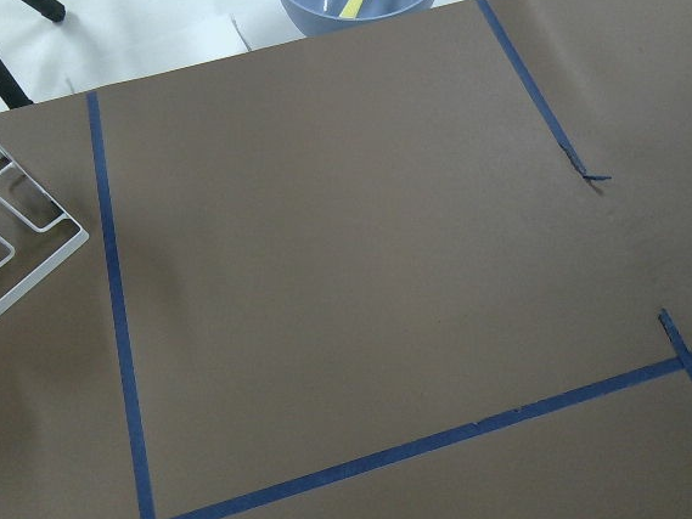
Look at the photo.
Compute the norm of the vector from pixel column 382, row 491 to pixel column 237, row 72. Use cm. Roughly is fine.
It's about 40 centimeters.
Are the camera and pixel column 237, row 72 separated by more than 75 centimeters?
Nope
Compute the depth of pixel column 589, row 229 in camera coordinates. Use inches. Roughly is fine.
About 18 inches.
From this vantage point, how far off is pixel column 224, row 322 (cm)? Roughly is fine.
Roughly 44 centimeters from the viewpoint.
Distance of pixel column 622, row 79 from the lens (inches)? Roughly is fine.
Approximately 21 inches.
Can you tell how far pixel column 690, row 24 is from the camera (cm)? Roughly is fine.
That's 56 centimeters.
